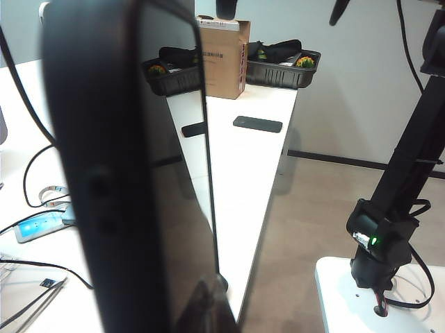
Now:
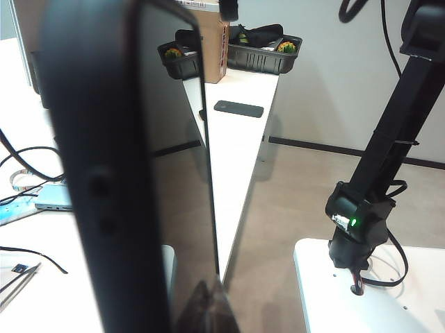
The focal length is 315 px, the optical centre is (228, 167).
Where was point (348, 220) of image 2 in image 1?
[368, 239]
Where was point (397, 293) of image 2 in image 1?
[423, 316]
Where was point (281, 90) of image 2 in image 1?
[299, 104]
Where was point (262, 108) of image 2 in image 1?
[281, 123]
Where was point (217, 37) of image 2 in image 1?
[236, 54]
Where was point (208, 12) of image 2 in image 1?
[227, 31]
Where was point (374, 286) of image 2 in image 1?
[398, 307]
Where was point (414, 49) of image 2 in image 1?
[434, 69]
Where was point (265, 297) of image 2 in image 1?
[285, 314]
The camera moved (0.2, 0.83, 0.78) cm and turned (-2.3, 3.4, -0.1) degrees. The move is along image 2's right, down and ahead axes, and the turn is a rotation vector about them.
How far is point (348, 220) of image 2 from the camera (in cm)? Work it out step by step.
In image 1: (368, 239)
Lens distortion: small
Without the rotation = (368, 239) rotated by (2.3, -3.4, 0.1) degrees = (345, 224)
Shift in y = 224 − 220 = 4 px, too small to triangulate
Depth by eye ≈ 45.5 cm
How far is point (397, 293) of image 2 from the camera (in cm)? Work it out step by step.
In image 1: (423, 316)
Lens distortion: small
Without the rotation = (423, 316) rotated by (2.3, -3.4, 0.1) degrees = (395, 296)
Shift in y = 296 − 293 = 3 px, too small to triangulate
Depth by eye ≈ 49.6 cm
